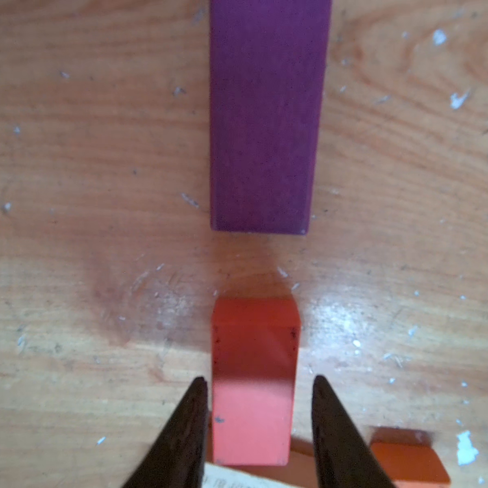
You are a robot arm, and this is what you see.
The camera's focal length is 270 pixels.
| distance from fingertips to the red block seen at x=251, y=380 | 1 centimetre |
